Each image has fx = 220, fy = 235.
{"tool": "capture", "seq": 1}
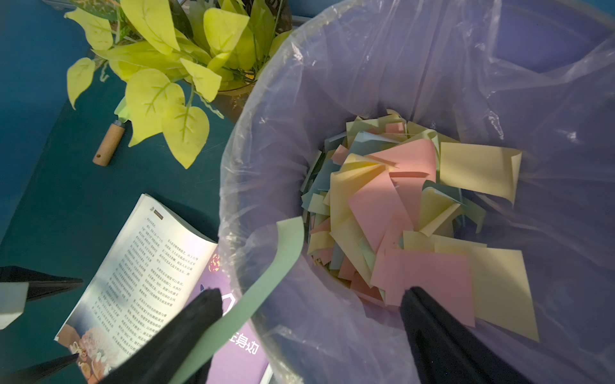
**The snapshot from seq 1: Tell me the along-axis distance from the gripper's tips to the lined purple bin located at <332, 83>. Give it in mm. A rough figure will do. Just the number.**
124

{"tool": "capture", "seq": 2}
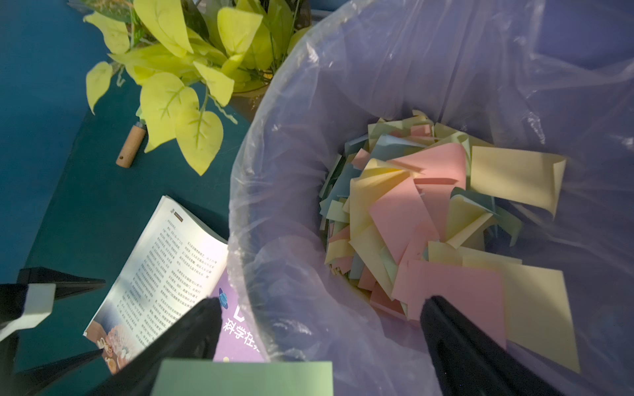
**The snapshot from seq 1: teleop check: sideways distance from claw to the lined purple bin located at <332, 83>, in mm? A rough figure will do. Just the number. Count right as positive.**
18

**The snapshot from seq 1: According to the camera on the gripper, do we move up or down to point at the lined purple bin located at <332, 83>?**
up

